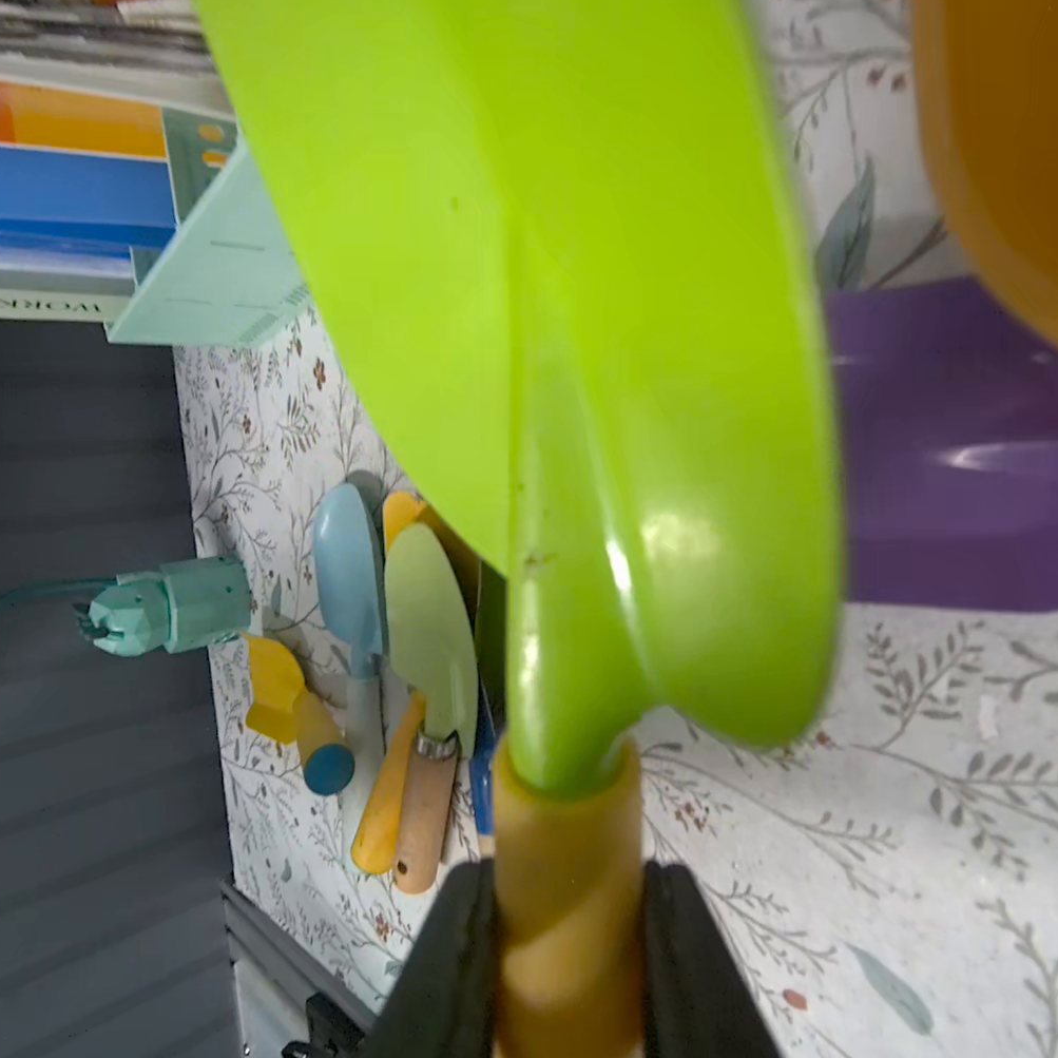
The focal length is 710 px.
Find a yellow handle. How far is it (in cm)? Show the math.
Position in the image: (570, 845)
Edges: (501, 940), (640, 940)
Apparent size = 640 − 501 = 139 px
True size ≈ 1.5 cm
Distance from the camera = focal length × true size / apparent size = 710 × 1.5 / 139 = 7.7 cm
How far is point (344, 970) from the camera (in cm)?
48.0
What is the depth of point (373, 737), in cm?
40.3
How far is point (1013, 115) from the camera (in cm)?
11.7
